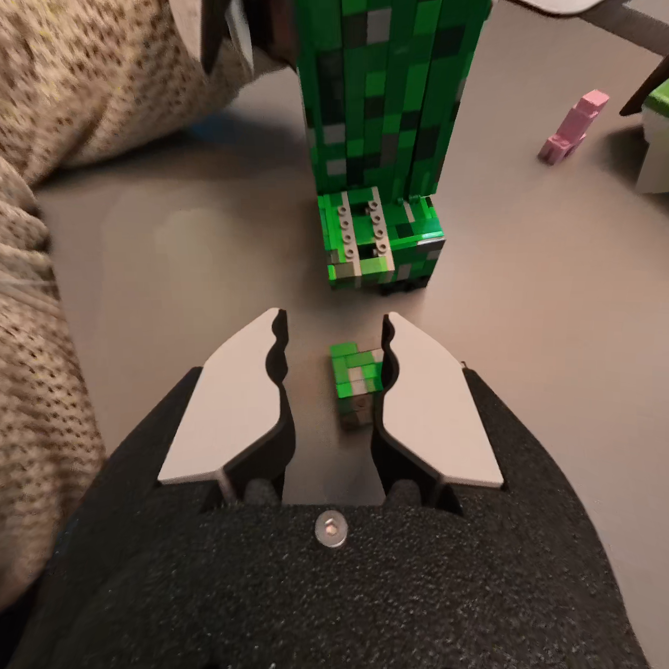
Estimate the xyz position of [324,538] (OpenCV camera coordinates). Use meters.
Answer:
(-0.002, 0.037, 0.051)

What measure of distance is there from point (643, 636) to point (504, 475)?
6.10 inches

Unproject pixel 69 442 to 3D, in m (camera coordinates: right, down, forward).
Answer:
(-0.215, 0.088, 0.228)

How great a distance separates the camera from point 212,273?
0.22m

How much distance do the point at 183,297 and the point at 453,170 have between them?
239mm

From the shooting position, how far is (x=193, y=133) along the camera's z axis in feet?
0.91

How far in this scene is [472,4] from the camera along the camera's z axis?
9.4cm

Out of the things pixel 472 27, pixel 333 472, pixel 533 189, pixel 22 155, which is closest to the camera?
pixel 472 27

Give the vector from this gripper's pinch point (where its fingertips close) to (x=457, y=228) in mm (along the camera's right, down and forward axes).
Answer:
(93, -71, 69)

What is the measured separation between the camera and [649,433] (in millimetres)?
152

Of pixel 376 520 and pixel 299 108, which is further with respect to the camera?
pixel 299 108

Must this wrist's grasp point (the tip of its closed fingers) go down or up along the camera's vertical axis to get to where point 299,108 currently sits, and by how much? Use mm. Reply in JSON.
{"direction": "up", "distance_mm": 215}

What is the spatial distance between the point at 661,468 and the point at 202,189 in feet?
1.20

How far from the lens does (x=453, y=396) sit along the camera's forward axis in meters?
0.08

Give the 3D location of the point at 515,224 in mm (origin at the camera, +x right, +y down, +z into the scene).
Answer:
(135, -82, 209)

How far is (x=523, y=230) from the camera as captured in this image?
0.21m

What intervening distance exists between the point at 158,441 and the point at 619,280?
0.27 meters

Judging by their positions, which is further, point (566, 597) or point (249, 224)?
point (249, 224)

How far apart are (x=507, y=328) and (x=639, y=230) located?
127 mm

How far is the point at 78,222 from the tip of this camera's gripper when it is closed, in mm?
263

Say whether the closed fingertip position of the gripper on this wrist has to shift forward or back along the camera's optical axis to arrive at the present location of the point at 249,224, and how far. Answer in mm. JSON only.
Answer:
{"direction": "forward", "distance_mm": 87}

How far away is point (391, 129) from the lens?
127 mm

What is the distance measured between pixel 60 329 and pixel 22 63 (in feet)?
0.65

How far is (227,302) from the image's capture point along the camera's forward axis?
0.674 feet

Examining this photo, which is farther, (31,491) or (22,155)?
(22,155)

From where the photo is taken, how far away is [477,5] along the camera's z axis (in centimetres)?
9.4

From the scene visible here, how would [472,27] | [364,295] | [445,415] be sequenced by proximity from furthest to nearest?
[364,295], [472,27], [445,415]
